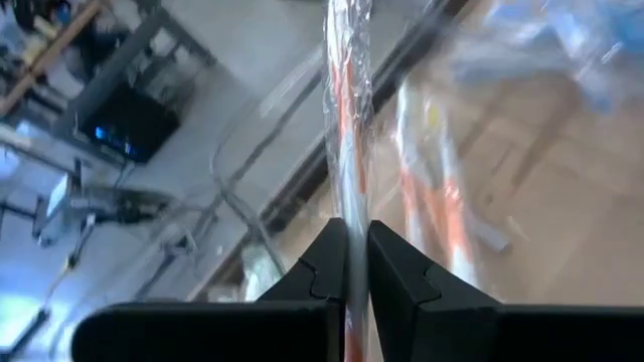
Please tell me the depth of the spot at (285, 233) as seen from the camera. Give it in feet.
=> Measured from the camera, the spot at (285, 233) is 0.9 ft away.
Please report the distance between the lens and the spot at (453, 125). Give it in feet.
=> The spot at (453, 125) sits 0.9 ft from the camera.
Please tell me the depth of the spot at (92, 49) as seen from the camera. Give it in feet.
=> The distance between the lens and the spot at (92, 49) is 7.9 ft.
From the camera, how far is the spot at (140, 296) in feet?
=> The range from the camera to the spot at (140, 296) is 5.4 ft.
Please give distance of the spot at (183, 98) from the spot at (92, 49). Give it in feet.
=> The estimated distance from the spot at (92, 49) to the spot at (183, 98) is 2.3 ft.
